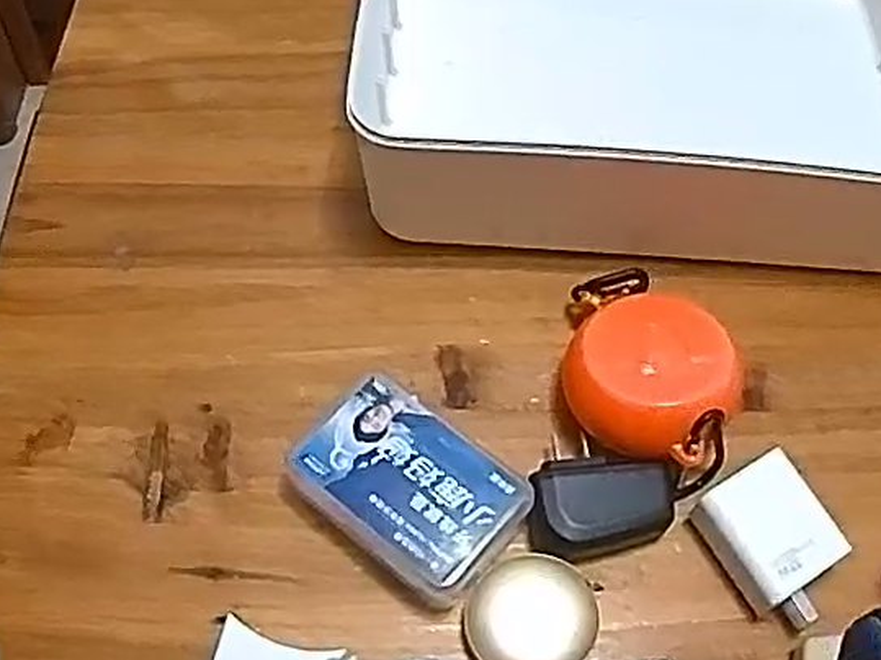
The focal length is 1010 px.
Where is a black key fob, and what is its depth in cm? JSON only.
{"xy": [600, 508], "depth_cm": 39.0}
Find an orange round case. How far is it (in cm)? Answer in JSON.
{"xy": [651, 381], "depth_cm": 39.4}
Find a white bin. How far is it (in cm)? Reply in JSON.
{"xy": [674, 54], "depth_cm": 54.3}
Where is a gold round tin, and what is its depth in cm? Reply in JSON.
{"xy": [532, 619], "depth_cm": 37.5}
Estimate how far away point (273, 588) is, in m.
0.398
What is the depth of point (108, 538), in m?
0.408
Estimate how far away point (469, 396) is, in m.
0.440
